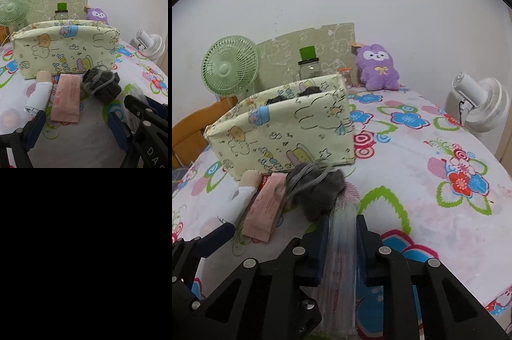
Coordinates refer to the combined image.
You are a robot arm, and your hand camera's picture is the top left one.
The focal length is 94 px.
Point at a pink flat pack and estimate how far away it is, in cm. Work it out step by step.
Position in the image: (67, 99)
Endpoints: (54, 97), (79, 99)
Apparent size = √((79 - 54)² + (99 - 97)²) = 25 px
Physical size ≈ 3.8 cm
Depth = focal length · physical size / apparent size = 94 · 3.8 / 25 = 14.3 cm
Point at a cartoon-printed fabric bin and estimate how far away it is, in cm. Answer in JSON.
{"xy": [66, 47], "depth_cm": 14.3}
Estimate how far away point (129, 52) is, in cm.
30.7
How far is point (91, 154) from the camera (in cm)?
8.9
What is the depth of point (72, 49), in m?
0.148
